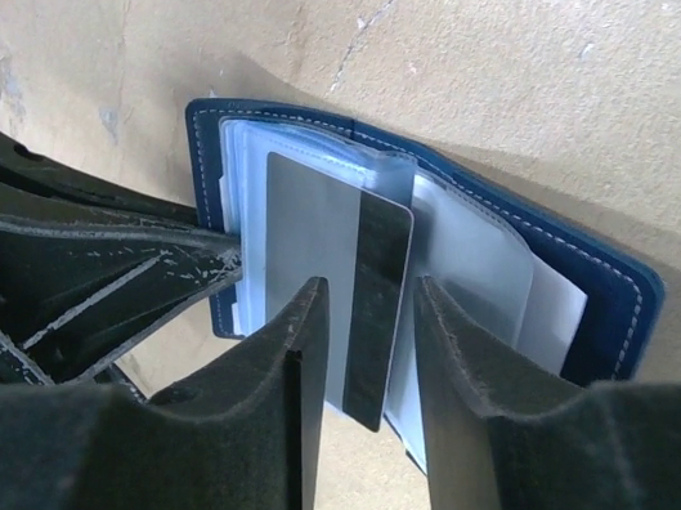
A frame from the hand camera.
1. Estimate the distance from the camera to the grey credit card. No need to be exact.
17 cm
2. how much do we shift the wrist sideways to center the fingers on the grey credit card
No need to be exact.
left: 1 cm
